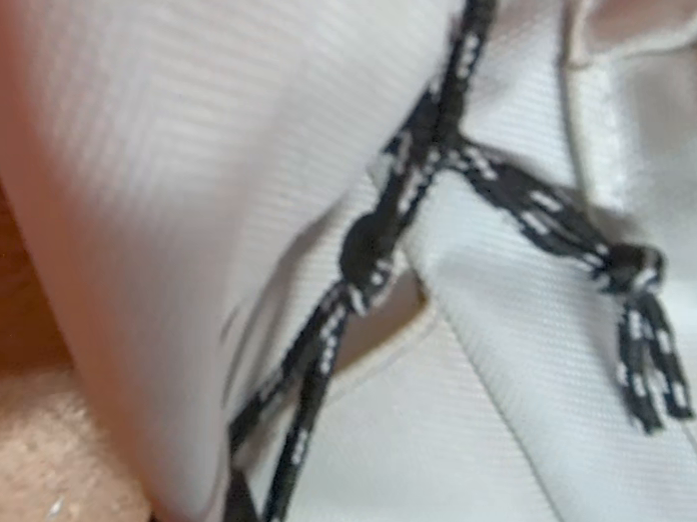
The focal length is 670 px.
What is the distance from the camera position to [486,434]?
0.140 meters

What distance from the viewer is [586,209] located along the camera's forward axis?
0.130m

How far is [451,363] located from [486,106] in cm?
4.4

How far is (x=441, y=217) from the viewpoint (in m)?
0.121

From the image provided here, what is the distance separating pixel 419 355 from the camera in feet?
0.430

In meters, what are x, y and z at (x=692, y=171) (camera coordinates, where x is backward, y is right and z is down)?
(-0.130, 0.057, -0.016)

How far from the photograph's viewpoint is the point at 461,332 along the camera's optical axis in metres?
0.131

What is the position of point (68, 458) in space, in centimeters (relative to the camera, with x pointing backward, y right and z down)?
(-12.1, -5.1, 3.3)

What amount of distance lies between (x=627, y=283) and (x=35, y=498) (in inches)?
4.32

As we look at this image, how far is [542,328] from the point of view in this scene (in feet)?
0.444

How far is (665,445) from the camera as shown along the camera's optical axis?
0.156 m

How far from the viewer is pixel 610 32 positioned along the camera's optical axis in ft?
0.371

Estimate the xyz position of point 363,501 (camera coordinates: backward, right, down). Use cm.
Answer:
(-13.9, 0.1, 4.0)

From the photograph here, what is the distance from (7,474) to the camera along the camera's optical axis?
11.5cm

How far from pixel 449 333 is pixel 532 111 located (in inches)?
1.54

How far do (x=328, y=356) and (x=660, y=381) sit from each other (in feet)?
0.213
